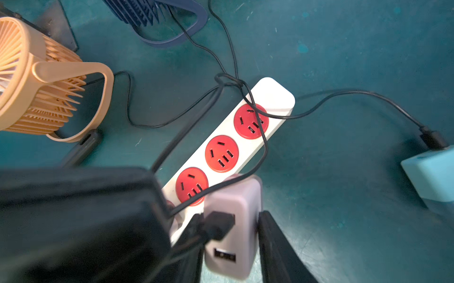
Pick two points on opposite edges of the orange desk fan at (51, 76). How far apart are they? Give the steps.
True span ~ 12.5 cm
Edges: (41, 134), (58, 43)
Span in pixels = sqrt((58 - 41)**2 + (134 - 43)**2) = 93 px
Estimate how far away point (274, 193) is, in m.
0.182
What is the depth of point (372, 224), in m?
0.157
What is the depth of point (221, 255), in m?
0.080
